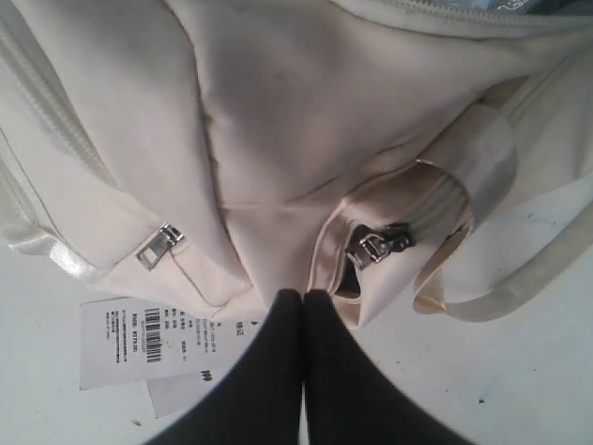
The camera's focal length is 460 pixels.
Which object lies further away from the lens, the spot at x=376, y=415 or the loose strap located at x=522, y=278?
loose strap located at x=522, y=278
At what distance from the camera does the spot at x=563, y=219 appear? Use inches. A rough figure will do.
13
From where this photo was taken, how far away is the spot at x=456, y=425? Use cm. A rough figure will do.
29
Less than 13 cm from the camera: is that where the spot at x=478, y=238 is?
no
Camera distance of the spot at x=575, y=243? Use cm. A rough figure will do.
32
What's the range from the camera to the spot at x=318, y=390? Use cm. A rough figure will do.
8
